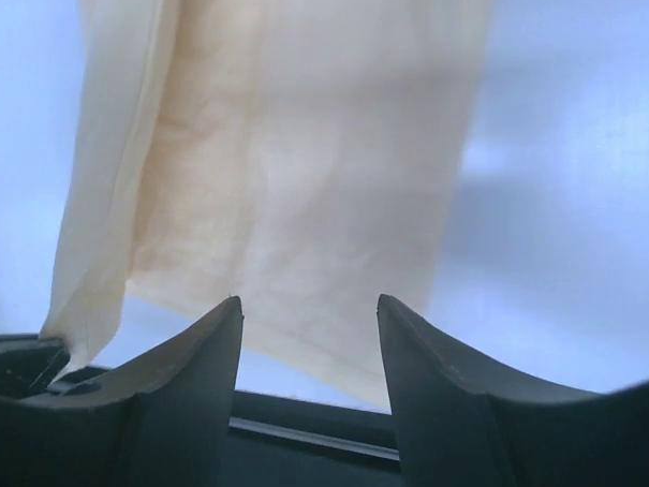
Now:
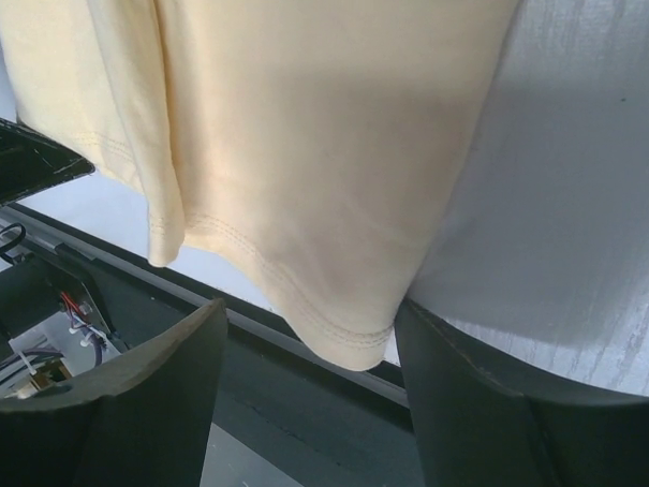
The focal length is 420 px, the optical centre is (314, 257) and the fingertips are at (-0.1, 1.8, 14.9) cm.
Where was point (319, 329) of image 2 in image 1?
[358, 380]
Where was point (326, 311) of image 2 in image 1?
[363, 363]
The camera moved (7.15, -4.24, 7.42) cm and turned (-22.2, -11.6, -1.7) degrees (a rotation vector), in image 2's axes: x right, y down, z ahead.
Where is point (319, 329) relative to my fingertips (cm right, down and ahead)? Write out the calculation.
Same point in image 1: (358, 380)
Lens distortion: small
With the camera's turn undone = (358, 380) rotated by (22.2, 11.6, 1.7) degrees = (443, 217)
Parallax in x = 443 - 319 = 124 px
Pixels from centre = 443 - 314 = 129 px
Depth = (focal length * move right - pixels from centre * move ahead) / parallax = (420 * 7.15 - 129 * 7.42) / 124 = (3003 - 957.18) / 124 = 2045.82 / 124 = 16.5 cm
Right of the camera = (x - centre x) * depth / focal length = (319 - 314) * 16.5 / 420 = 0.2 cm
Down from the camera = (y - centre y) * depth / focal length = (329 - 257) * 16.5 / 420 = 2.8 cm
From the fingertips = (right, down, depth) - fingertips = (0.2, 2.8, 16.5) - (-0.1, 1.8, 14.9) = (0.3, 1.0, 1.6) cm
Would closing now pinch that exact spot? no
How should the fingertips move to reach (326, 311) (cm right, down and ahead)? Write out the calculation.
Same point in image 1: (363, 363)
Lens distortion: small
With the camera's turn undone = (363, 363) rotated by (22.2, 11.6, 1.7) degrees = (451, 201)
Parallax in x = 451 - 326 = 125 px
Pixels from centre = 451 - 314 = 137 px
Depth = (focal length * move right - pixels from centre * move ahead) / parallax = (420 * 7.15 - 137 * 7.42) / 125 = (3003 - 1016.54) / 125 = 1986.46 / 125 = 15.9 cm
Right of the camera = (x - centre x) * depth / focal length = (326 - 314) * 15.9 / 420 = 0.5 cm
Down from the camera = (y - centre y) * depth / focal length = (311 - 257) * 15.9 / 420 = 2.0 cm
From the fingertips = (right, down, depth) - fingertips = (0.5, 2.0, 15.9) - (-0.1, 1.8, 14.9) = (0.6, 0.2, 1.0) cm
Would closing now pinch that exact spot? yes
